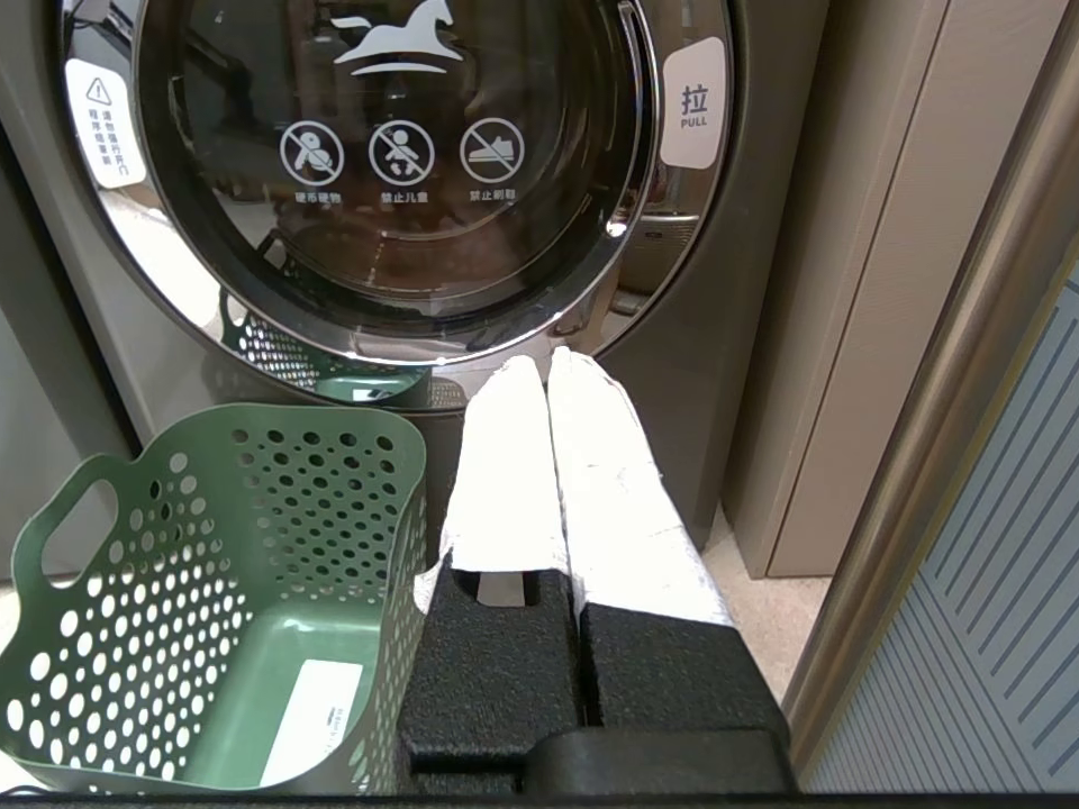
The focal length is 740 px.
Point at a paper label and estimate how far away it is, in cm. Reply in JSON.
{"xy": [694, 69], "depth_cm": 56.0}
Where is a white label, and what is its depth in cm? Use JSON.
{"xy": [109, 147], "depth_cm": 59.2}
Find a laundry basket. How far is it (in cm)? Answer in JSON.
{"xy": [199, 666], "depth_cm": 78.0}
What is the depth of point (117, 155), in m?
0.596
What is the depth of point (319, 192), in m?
0.622
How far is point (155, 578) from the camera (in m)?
0.720
